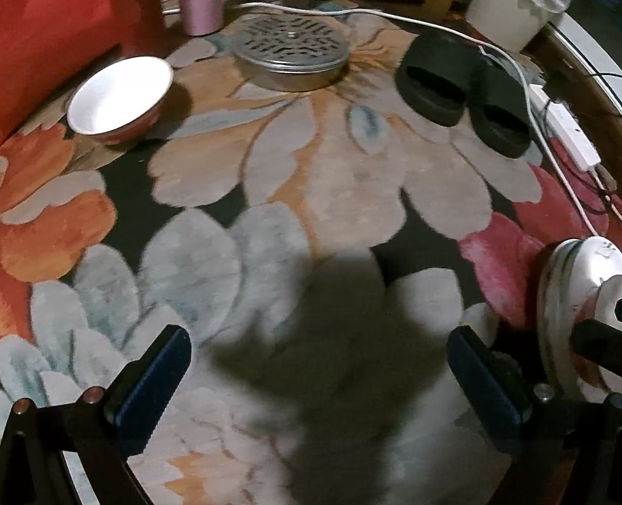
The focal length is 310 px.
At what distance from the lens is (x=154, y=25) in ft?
0.83

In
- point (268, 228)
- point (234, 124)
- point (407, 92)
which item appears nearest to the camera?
point (268, 228)

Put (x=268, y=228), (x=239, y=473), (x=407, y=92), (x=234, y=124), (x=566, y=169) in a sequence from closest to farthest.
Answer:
(x=239, y=473) → (x=268, y=228) → (x=234, y=124) → (x=407, y=92) → (x=566, y=169)

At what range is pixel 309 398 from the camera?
0.20 metres

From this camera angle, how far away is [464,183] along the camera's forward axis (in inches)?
11.47

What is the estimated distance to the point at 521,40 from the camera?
439 mm

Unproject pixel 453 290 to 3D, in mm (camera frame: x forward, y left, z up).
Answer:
(246, -123, -33)

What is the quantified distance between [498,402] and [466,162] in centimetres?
30.0

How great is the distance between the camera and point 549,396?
61mm

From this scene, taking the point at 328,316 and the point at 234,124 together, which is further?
the point at 234,124

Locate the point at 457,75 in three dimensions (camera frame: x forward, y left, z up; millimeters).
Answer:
(298, -176, 212)

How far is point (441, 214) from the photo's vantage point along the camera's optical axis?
27.1cm

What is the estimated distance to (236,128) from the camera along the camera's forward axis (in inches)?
10.77

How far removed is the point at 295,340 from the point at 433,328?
110 millimetres

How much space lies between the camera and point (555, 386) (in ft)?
0.65

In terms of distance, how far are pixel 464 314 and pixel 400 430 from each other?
0.365 feet

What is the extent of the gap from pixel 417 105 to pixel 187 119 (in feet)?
0.83

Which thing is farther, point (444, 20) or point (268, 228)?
point (444, 20)

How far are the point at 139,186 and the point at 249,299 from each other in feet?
0.47

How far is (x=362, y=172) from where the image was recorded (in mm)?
275

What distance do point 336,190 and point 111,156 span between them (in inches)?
8.70

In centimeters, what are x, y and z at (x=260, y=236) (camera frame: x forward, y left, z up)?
(23.9, 3.9, 1.3)

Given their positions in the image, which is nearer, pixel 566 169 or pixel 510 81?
pixel 510 81
